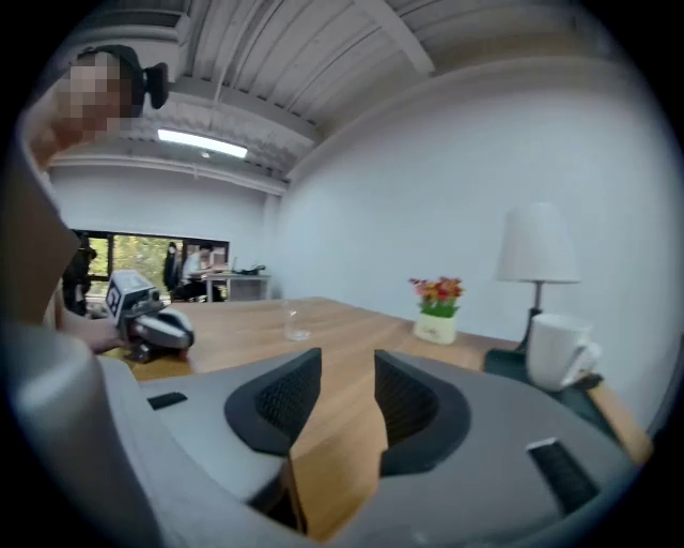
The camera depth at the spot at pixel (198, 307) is 0.51 metres.
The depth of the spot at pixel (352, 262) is 1.55 metres.
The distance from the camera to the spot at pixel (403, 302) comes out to 1.15 metres.
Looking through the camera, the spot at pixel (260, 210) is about 3.23 metres away.
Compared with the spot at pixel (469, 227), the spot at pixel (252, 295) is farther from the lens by 2.11 metres.
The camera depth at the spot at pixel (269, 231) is 3.07 metres.
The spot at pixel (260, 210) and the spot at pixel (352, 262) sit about 2.84 metres from each other.
